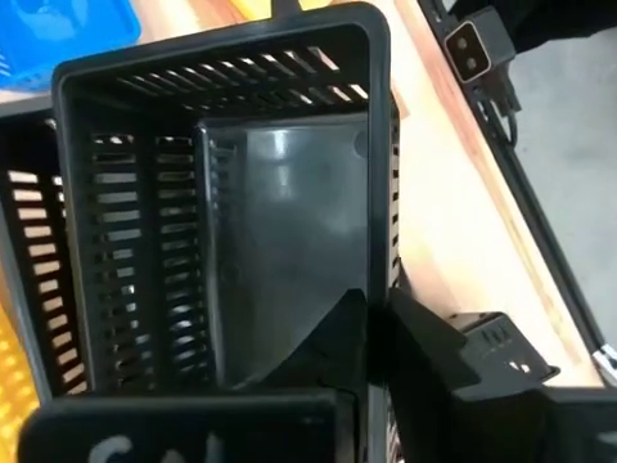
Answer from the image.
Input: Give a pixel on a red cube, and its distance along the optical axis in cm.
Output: This photo doesn't show any red cube.
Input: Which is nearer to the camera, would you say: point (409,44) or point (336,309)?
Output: Point (336,309).
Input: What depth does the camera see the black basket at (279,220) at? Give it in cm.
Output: Approx. 16.4cm.
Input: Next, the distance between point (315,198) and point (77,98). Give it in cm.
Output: Approx. 8.4cm.
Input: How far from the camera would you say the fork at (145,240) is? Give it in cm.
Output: I don't see the fork anywhere in the frame.
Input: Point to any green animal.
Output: I don't see any green animal in this image.
